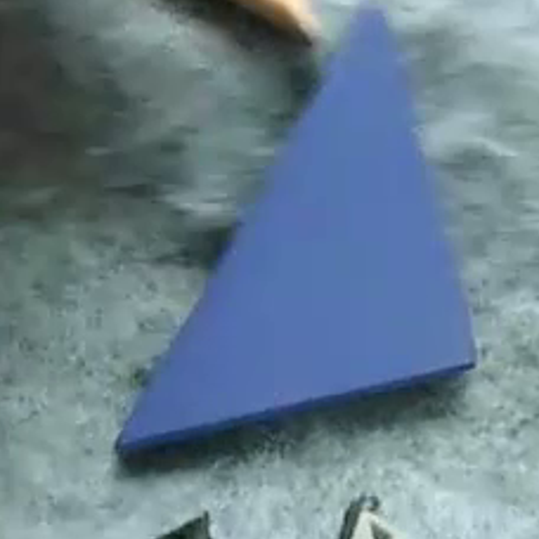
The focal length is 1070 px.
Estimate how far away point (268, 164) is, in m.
0.145
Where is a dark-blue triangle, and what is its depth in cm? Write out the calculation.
Pixel: (334, 296)
Opposite edges: (242, 226), (474, 359)
Size in the image = √((474 - 242)² + (359 - 226)²) = 267 px
Real size ≈ 3.4 cm
Depth = focal length × real size / size in the image = 1070 × 3.4 / 267 = 13.6 cm
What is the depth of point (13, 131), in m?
0.148
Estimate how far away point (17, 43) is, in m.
0.150
